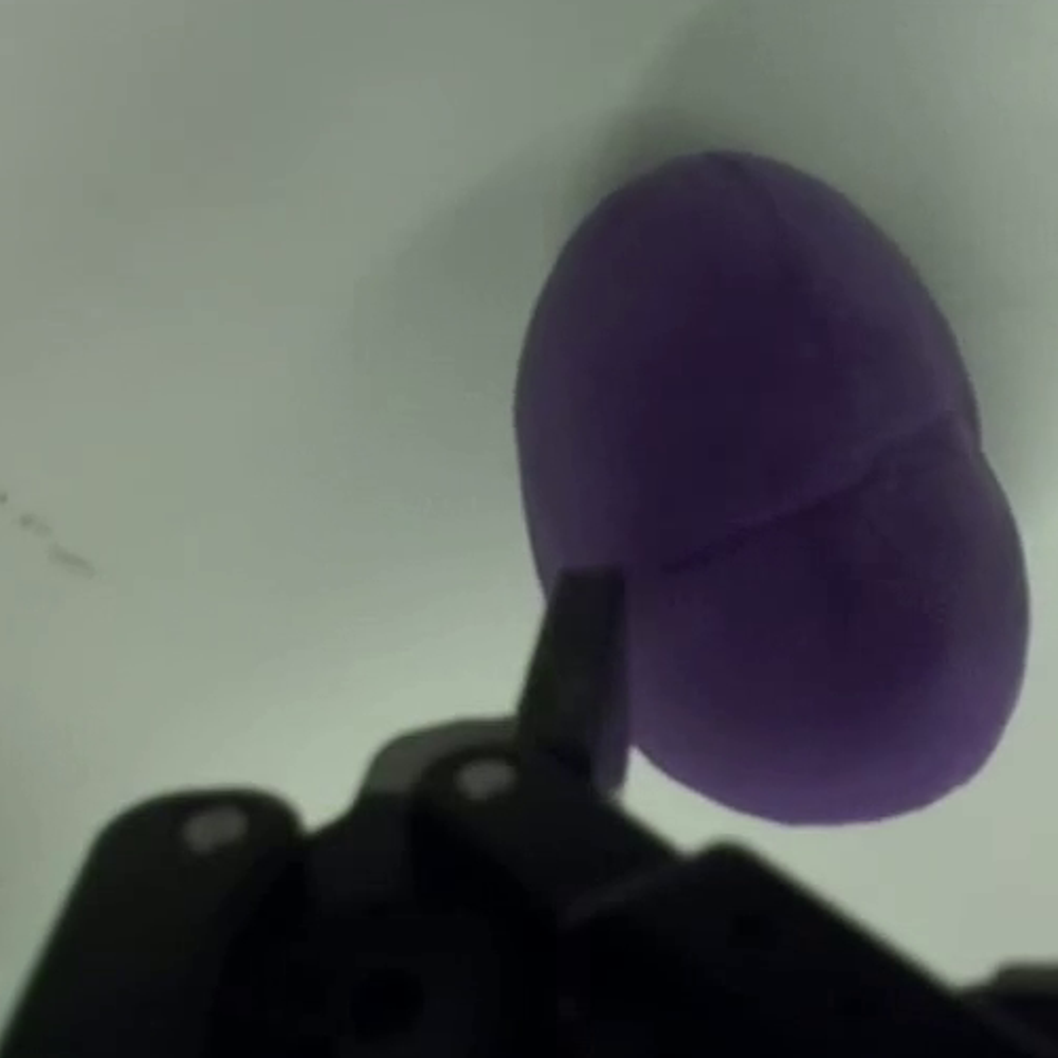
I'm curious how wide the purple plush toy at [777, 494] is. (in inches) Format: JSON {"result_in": 2.3}
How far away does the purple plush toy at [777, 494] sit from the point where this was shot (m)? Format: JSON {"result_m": 0.176}
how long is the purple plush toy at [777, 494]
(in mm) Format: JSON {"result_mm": 85}
